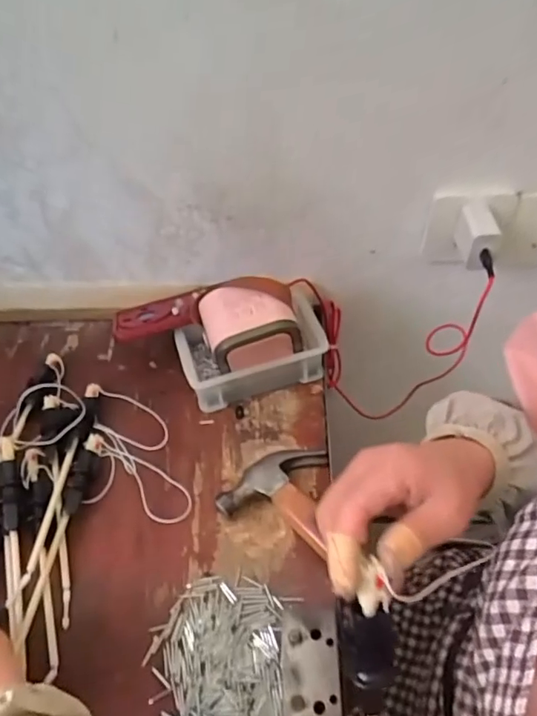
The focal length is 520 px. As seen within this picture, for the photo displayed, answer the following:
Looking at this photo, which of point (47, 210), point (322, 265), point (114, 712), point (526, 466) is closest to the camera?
point (526, 466)

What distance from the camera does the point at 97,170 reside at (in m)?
0.51

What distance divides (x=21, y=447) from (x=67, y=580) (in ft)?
0.47

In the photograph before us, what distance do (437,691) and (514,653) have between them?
0.24 metres

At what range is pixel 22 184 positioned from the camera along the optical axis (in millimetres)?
527

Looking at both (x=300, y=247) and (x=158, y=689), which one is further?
(x=300, y=247)

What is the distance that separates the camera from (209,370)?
1.818ft

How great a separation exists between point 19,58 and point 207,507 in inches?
16.54

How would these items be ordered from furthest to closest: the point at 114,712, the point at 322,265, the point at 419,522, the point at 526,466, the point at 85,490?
the point at 322,265, the point at 85,490, the point at 114,712, the point at 526,466, the point at 419,522

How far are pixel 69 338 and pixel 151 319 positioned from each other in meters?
0.14

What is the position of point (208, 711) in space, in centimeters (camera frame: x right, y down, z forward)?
(-4.5, 26.3, 38.4)

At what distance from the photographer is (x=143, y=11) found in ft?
1.29

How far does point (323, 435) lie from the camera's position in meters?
0.53

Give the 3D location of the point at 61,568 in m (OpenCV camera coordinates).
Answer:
(-0.180, 0.184, 0.449)

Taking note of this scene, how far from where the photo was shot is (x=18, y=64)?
1.416ft

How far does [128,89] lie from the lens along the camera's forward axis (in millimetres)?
435

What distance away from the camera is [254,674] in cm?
39.4

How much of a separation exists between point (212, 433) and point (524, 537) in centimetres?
31.9

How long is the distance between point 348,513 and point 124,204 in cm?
41.6

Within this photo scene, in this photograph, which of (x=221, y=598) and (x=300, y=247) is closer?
(x=221, y=598)

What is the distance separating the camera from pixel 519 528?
297 mm

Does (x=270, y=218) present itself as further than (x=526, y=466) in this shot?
Yes

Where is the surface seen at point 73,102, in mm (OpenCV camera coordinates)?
(-172, -225, 454)
